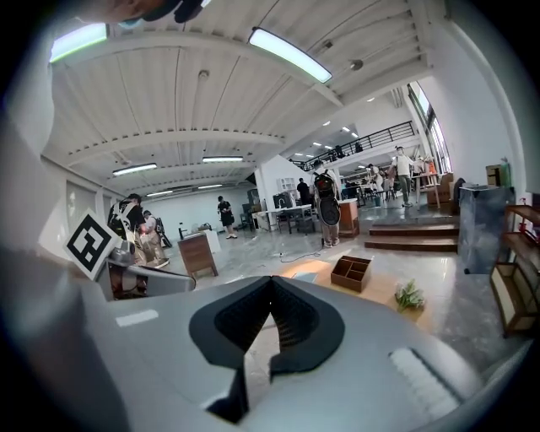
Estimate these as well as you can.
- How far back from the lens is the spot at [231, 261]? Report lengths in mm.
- 2469mm.
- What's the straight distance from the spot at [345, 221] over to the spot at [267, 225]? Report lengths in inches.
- 114.4in.
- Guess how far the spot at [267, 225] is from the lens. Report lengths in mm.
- 4663mm.
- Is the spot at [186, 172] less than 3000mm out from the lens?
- Nope.
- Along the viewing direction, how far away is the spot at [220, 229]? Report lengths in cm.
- 492.9cm.
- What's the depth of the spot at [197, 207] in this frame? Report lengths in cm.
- 454.2cm.
